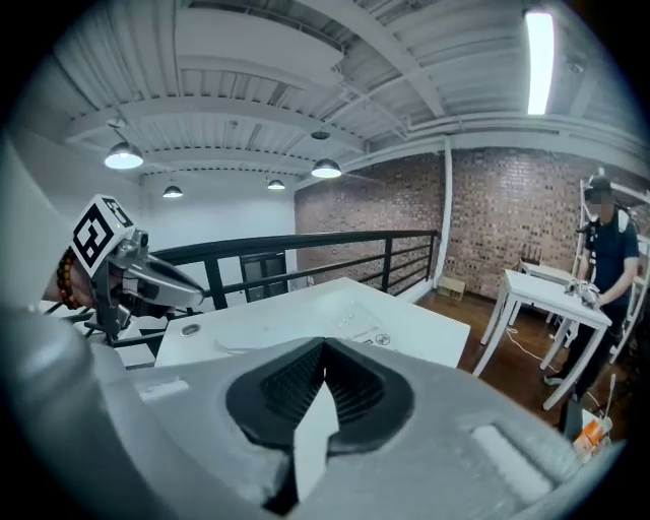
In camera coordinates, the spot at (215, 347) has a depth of 32 cm.
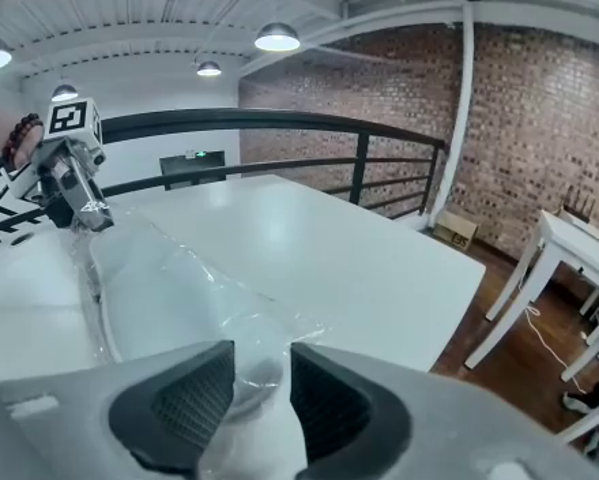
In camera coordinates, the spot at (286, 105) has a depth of 375 cm.
